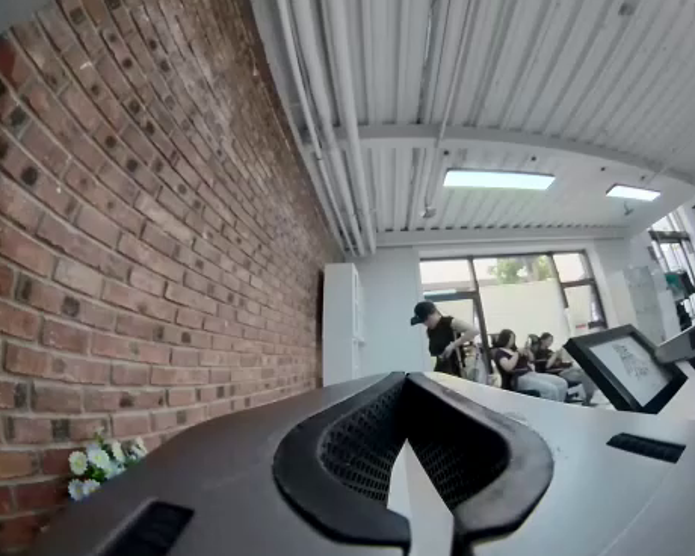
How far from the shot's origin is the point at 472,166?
202.8 cm

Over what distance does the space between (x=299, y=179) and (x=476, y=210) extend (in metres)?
2.41

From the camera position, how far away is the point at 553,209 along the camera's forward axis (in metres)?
2.48

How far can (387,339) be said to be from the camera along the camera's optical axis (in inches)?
112.79

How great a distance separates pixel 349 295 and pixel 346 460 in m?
1.89

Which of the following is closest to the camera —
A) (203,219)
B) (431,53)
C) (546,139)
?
(203,219)

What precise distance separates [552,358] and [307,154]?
11.343 feet

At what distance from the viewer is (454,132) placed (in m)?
1.57

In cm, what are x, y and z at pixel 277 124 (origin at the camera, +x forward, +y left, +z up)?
(123.3, 45.9, 90.6)

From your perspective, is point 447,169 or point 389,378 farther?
point 447,169

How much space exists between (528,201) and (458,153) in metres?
1.51

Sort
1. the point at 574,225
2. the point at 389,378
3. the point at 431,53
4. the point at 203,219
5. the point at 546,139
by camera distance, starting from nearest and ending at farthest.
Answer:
1. the point at 389,378
2. the point at 203,219
3. the point at 431,53
4. the point at 546,139
5. the point at 574,225

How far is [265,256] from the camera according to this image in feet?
3.90

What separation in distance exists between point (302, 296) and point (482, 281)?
2.89 metres

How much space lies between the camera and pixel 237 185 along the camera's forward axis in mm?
930

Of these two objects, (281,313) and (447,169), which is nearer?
(281,313)

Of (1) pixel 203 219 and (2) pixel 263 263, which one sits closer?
(1) pixel 203 219

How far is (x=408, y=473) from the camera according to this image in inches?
59.84

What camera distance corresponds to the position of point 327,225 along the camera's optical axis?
8.164 ft

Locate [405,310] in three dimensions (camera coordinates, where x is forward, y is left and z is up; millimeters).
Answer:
(2975, -760, -441)

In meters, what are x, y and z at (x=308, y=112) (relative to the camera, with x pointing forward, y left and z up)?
(1.265, 0.283, 1.026)

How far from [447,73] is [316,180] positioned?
54.35 inches

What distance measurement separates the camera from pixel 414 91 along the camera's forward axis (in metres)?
1.40
